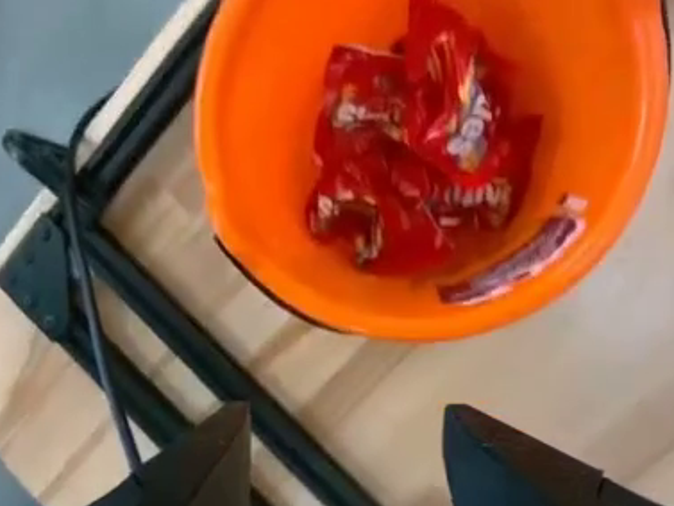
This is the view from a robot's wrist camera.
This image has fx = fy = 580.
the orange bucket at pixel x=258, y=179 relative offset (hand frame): 0.027 metres left, then 0.030 metres up, then 0.161 metres forward
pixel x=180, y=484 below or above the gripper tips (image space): below
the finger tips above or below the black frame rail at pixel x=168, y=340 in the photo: below
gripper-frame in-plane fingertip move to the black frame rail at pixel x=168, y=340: 0.092 metres left, then 0.078 metres down
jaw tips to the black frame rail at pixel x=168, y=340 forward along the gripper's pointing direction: 0.248 metres
